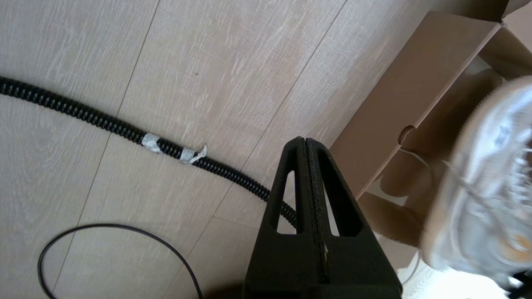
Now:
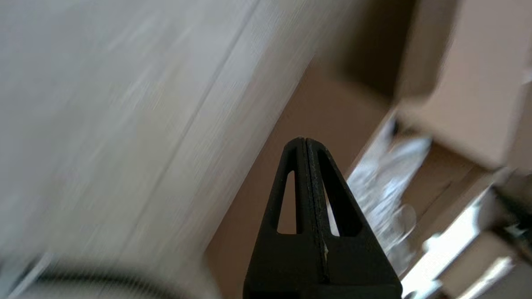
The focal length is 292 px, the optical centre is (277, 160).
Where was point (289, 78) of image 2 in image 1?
[391, 46]
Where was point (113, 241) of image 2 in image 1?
[251, 153]
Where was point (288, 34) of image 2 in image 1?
[394, 11]
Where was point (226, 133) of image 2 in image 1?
[338, 84]
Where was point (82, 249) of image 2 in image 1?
[233, 153]
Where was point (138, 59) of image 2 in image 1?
[294, 22]
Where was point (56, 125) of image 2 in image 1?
[243, 60]
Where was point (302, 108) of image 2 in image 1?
[399, 69]
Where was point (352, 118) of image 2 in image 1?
[437, 67]
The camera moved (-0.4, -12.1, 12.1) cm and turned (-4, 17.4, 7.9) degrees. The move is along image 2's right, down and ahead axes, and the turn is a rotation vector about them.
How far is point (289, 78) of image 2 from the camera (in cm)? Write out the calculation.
Same point in image 1: (391, 46)
Lens distortion: small
Corrected for the turn = (391, 46) rotated by (4, -17.4, -7.9) degrees = (282, 21)
Parallax in y = 21 − 78 = -57 px
Pixels from centre = 21 − 160 = -139 px
Depth = (focal length × move down − pixels from centre × move ahead) ÷ parallax = (292 × (-12.1) − (-139) × 12.1) ÷ (-57) = (-3533.2 − (-1681.9)) ÷ (-57) = -1851.3 ÷ (-57) = 32.5 cm
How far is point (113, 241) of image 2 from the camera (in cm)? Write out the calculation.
Same point in image 1: (251, 153)
Lens distortion: small
Corrected for the turn = (251, 153) rotated by (4, -17.4, -7.9) degrees = (154, 142)
Parallax in y = 142 − 241 = -99 px
Pixels from centre = 142 − 160 = -18 px
Depth = (focal length × move down − pixels from centre × move ahead) ÷ parallax = (292 × (-12.1) − (-18) × 12.1) ÷ (-99) = (-3533.2 − (-217.8)) ÷ (-99) = -3315.4 ÷ (-99) = 33.5 cm
